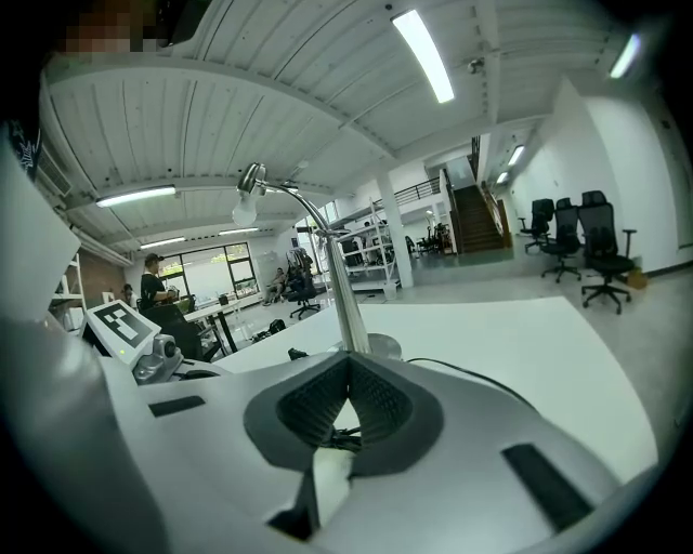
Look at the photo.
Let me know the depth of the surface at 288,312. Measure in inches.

130.3 in

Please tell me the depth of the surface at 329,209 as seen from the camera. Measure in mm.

4694 mm

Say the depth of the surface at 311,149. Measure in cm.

224.8 cm

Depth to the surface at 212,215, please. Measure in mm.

3147 mm

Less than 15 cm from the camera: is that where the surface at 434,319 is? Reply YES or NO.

NO

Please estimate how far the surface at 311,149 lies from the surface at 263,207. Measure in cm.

214.0 cm

